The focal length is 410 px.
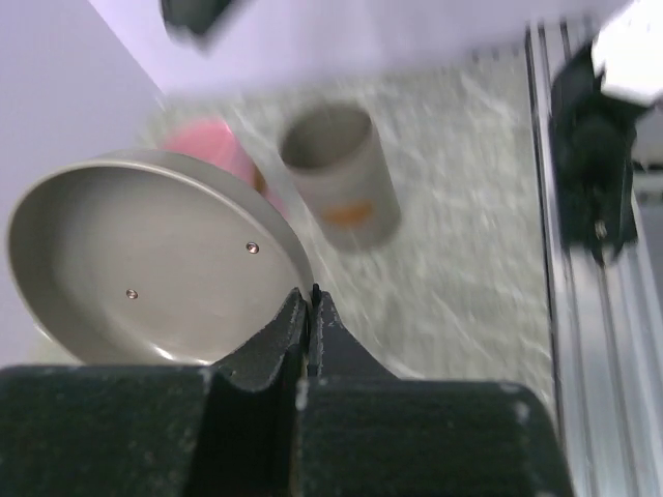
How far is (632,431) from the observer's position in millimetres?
344

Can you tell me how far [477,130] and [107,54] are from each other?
26.37 inches

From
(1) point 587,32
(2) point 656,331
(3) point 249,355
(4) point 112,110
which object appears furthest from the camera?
(4) point 112,110

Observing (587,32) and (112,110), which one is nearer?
(587,32)

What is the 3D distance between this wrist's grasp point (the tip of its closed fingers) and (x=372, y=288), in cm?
34.2

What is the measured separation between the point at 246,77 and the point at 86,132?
0.306 metres

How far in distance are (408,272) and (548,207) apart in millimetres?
178

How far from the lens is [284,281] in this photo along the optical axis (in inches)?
5.61

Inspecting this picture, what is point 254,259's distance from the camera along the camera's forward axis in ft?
0.473

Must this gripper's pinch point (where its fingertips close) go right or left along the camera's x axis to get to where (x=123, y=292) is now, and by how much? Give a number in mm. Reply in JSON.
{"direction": "left", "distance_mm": 78}

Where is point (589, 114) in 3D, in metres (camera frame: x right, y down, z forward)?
(0.234, -0.123, 0.362)

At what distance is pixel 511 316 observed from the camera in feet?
1.384

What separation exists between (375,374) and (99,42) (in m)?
0.896

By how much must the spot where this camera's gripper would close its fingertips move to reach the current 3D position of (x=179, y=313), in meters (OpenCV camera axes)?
(-0.057, 0.008, 0.019)

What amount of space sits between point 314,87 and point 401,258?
0.386m

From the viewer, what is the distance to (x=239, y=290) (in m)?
0.156

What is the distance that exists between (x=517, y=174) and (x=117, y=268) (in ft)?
1.575

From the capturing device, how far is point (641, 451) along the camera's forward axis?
0.336 meters

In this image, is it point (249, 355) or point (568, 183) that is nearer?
point (249, 355)

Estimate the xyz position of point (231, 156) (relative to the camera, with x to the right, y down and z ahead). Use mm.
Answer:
(-109, -105, 449)

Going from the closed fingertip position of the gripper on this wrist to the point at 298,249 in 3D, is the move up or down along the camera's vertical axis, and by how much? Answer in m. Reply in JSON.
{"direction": "up", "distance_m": 0.018}

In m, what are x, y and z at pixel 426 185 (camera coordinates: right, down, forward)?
(0.127, -0.086, 0.536)

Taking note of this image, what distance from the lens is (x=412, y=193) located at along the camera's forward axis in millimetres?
536

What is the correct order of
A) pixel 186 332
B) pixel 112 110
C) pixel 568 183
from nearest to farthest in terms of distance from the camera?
pixel 186 332, pixel 568 183, pixel 112 110

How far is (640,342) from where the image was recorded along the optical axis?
1.228 feet

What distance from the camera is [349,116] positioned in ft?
1.421

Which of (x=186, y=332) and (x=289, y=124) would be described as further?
(x=289, y=124)
